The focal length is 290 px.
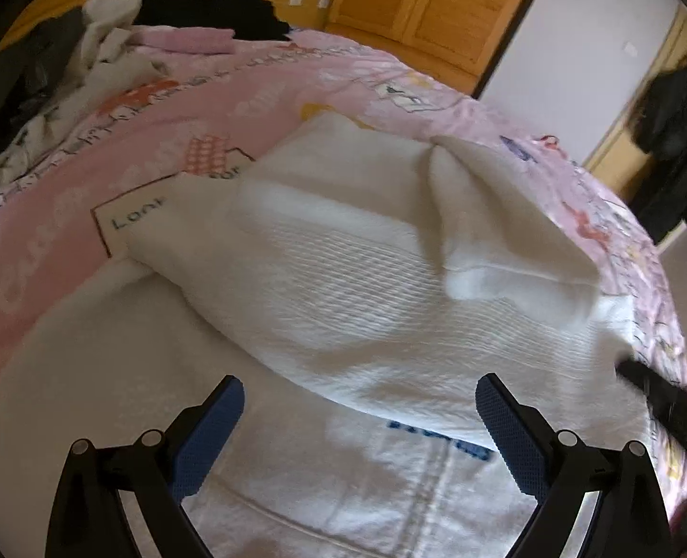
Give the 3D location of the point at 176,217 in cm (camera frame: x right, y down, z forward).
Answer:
(-13.1, -4.9, 19.9)

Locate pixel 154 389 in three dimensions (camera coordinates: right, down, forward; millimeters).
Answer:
(-113, 64, 138)

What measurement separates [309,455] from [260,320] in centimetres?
8.8

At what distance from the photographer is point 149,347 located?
15.2 cm

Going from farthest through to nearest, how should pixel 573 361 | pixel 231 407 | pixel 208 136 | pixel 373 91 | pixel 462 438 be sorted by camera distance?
pixel 373 91 → pixel 208 136 → pixel 573 361 → pixel 462 438 → pixel 231 407

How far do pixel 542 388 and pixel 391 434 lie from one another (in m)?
0.148

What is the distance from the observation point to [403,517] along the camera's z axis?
4.86 inches

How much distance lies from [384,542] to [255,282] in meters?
0.186

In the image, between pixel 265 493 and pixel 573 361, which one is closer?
pixel 265 493

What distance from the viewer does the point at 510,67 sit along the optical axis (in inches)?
46.66

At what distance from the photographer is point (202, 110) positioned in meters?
0.350

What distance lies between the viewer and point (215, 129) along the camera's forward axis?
32.7cm

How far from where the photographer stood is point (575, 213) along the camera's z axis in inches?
19.67

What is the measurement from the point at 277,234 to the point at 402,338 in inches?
4.83

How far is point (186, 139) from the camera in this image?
0.304 meters

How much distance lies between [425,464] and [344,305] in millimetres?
118

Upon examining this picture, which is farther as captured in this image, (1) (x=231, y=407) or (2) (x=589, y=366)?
(2) (x=589, y=366)

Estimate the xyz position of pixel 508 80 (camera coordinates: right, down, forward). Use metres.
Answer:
(0.968, -1.223, 1.254)

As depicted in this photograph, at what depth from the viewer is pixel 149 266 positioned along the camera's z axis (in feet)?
0.589

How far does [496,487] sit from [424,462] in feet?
0.207

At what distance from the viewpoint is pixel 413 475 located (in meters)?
0.140

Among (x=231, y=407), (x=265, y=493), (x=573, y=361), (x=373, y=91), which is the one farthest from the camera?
(x=373, y=91)

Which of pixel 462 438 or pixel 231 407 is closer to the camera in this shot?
pixel 231 407
